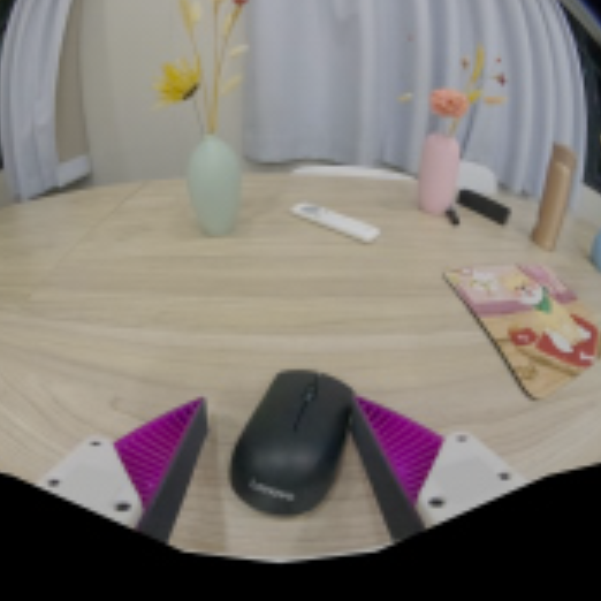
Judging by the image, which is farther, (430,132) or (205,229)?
(430,132)

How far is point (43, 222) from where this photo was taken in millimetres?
462

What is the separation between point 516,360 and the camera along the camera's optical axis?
0.231m

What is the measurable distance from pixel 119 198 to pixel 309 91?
2.283ft

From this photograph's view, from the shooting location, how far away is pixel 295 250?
14.79 inches

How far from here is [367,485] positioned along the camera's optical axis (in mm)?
159

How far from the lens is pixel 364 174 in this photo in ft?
2.197

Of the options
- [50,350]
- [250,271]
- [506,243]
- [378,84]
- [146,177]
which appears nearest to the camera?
[50,350]

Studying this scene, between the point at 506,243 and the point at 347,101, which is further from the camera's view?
the point at 347,101

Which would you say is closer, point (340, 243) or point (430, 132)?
point (340, 243)

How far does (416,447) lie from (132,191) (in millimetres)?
692

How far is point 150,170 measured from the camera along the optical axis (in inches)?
38.45

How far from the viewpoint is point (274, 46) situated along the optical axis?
67.7cm

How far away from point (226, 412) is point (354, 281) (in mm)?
197

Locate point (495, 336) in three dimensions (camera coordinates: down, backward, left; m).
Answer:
(0.038, -0.257, -0.198)

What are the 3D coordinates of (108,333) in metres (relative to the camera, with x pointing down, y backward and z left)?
(0.033, -0.245, 0.181)

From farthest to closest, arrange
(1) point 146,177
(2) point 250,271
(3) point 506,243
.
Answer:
(1) point 146,177
(3) point 506,243
(2) point 250,271

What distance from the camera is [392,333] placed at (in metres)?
0.266

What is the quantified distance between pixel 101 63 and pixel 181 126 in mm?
464

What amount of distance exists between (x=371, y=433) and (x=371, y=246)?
30.4 cm

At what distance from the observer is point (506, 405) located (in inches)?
7.79

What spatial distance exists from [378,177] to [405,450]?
673 millimetres

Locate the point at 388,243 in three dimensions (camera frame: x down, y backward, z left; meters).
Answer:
(-0.078, -0.402, -0.123)
